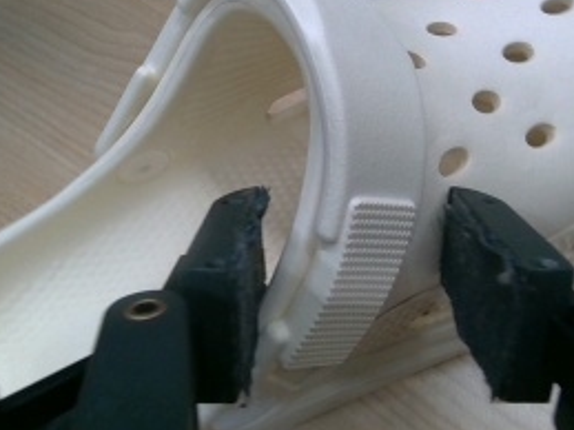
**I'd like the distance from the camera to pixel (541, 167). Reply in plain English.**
The distance from the camera to pixel (541, 167) is 103 millimeters.

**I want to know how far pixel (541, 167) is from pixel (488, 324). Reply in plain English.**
Straight-line distance, pixel (541, 167) to pixel (488, 324): 44 millimeters.

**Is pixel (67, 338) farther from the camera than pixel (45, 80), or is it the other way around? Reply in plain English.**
From the camera's viewpoint, the farther of pixel (67, 338) and pixel (45, 80) is pixel (45, 80).

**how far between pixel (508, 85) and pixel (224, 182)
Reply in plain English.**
Pixel (508, 85) and pixel (224, 182) are 104 millimeters apart.

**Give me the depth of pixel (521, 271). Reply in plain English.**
From where the picture was taken, pixel (521, 271) is about 68 millimeters away.

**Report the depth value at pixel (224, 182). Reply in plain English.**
The distance between the camera and pixel (224, 182) comes out to 178 millimeters.

